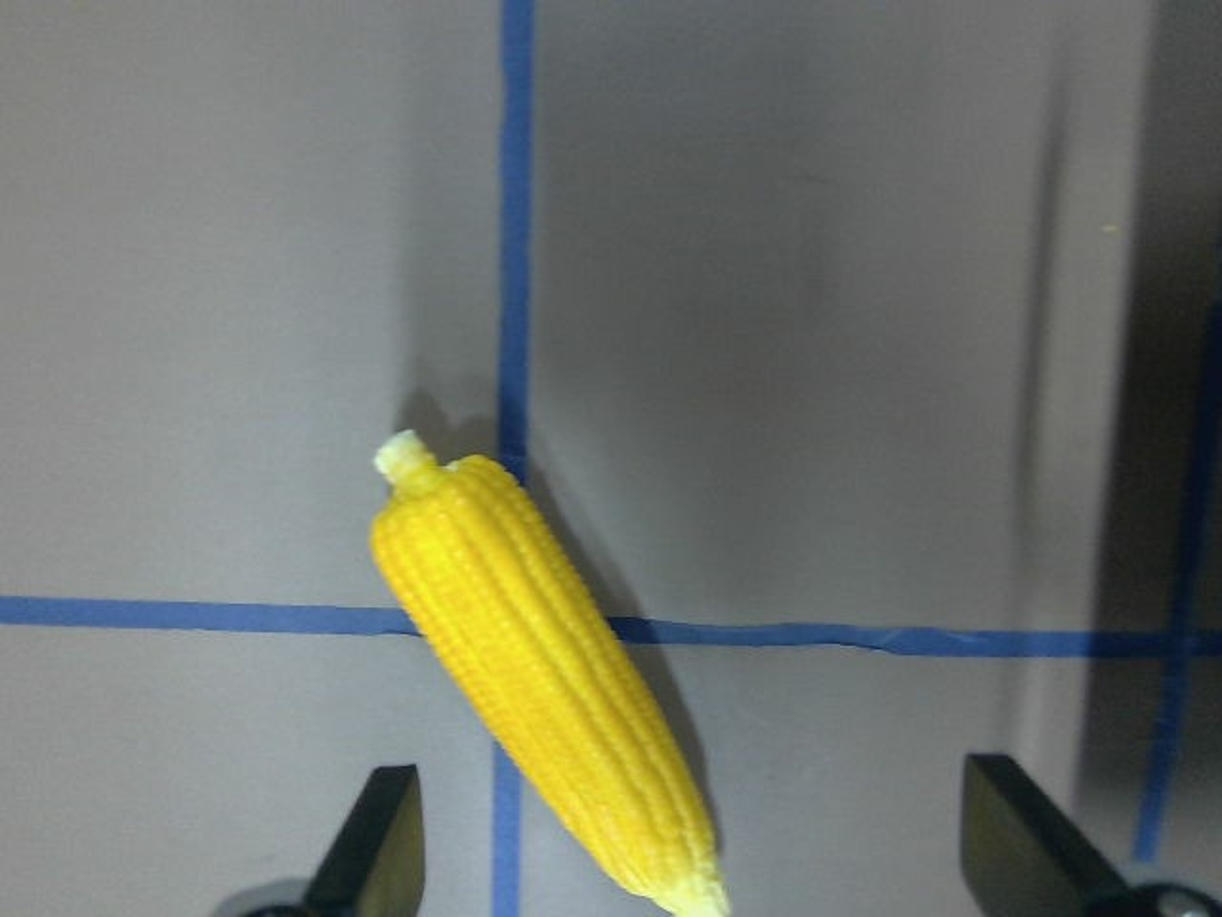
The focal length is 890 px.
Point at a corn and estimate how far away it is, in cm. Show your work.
Position in the image: (468, 554)
Opposite edges: (486, 725), (615, 639)
Size in pixels = √((615 - 486)² + (725 - 639)²) = 155 px
Real size ≈ 4.7 cm
Depth = focal length × real size / size in pixels = 890 × 4.7 / 155 = 27.0 cm
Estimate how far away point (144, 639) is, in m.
0.30
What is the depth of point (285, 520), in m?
0.30
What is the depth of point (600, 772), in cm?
27.0
